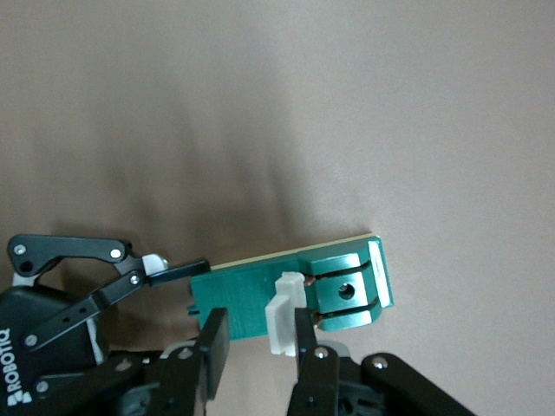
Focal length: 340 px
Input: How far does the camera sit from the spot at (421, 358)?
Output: roughly 228 millimeters
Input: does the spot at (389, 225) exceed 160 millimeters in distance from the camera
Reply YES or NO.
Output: YES
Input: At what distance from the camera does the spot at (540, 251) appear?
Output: roughly 223 millimeters
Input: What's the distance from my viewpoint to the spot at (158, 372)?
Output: roughly 115 millimeters
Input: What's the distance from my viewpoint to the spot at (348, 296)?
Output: roughly 183 millimeters
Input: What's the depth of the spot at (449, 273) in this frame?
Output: roughly 226 millimeters
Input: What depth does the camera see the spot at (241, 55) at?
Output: roughly 227 millimeters
